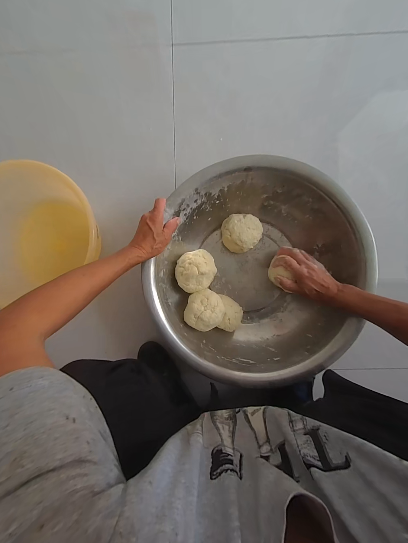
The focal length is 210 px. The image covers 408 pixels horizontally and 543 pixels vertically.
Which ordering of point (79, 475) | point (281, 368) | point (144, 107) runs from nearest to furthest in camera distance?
point (79, 475)
point (281, 368)
point (144, 107)

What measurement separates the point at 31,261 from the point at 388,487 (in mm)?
646

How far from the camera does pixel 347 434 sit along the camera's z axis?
0.192 metres

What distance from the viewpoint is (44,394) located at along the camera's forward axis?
15.4 centimetres

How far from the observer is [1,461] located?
0.124 meters

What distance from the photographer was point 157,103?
50.4 cm

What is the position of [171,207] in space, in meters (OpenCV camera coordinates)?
(-0.062, -0.121, 0.397)

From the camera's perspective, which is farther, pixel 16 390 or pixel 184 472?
pixel 184 472

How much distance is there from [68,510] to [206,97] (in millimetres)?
688

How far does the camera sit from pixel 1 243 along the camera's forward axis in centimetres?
45.3

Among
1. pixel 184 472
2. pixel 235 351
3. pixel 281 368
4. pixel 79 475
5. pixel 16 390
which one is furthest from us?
pixel 235 351

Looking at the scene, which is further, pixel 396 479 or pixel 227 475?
pixel 227 475

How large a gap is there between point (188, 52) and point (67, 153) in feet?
1.252

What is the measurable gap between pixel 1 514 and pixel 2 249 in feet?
1.678

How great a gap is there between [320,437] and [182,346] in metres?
0.251

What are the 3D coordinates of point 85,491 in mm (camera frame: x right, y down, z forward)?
(-70, 130, 124)

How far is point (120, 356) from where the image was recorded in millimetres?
512

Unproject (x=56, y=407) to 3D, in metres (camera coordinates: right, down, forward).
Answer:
(-0.106, 0.098, 0.151)

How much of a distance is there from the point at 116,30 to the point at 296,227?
59.1cm

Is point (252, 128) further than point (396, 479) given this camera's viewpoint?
Yes

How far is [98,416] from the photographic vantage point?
0.187 m

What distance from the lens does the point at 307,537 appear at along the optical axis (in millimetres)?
147

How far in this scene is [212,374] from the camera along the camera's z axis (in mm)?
395
